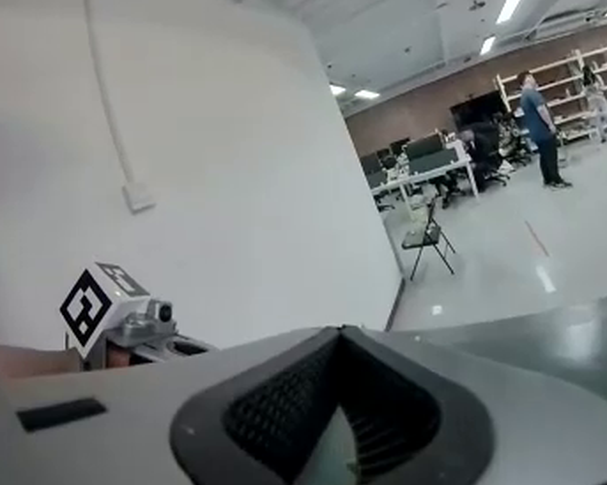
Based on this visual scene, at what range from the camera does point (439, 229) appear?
8.500 feet

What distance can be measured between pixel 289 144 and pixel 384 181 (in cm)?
323.6

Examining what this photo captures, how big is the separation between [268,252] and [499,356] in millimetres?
1274

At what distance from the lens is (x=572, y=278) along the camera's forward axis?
1.505 meters

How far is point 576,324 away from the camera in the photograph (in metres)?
0.951

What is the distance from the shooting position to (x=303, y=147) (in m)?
1.667

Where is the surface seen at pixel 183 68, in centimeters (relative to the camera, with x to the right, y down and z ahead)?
(-56.0, -74.2, 99.9)

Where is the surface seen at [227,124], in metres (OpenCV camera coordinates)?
(-0.373, -0.543, 1.180)

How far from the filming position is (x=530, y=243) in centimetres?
218.4

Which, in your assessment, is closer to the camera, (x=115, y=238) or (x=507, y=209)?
(x=115, y=238)

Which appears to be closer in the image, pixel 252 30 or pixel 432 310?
pixel 252 30

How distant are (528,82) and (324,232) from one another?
3.657 meters

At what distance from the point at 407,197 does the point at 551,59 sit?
4188mm

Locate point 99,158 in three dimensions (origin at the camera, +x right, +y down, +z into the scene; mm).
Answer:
(-652, -238, 732)

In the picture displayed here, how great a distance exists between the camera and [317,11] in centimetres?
195.2

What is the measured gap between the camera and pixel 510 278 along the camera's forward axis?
1.946 meters

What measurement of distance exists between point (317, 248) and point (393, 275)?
4.033 ft

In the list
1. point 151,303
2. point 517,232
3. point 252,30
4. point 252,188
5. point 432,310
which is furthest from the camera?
point 517,232

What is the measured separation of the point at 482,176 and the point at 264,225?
4.497 metres

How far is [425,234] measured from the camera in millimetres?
2479

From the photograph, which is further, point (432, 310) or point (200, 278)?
point (432, 310)

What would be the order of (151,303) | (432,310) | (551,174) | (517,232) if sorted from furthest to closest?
1. (551,174)
2. (517,232)
3. (432,310)
4. (151,303)

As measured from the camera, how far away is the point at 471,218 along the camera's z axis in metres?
3.348
